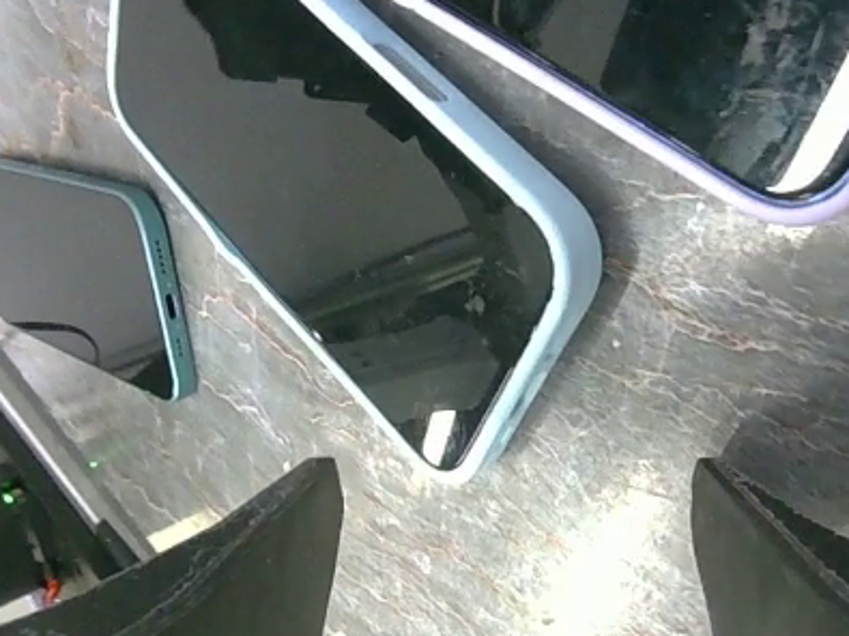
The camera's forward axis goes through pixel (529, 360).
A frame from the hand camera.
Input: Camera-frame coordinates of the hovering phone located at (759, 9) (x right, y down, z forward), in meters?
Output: (0.030, -0.045, 0.108)
